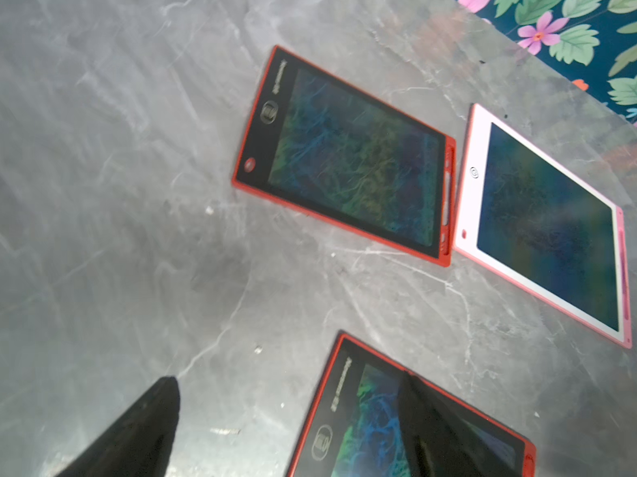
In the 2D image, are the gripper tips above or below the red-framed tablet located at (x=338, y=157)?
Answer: below
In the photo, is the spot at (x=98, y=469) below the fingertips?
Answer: yes
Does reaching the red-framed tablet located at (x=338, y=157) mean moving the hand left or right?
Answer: right
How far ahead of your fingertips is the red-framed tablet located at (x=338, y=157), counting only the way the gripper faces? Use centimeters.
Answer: 19.7
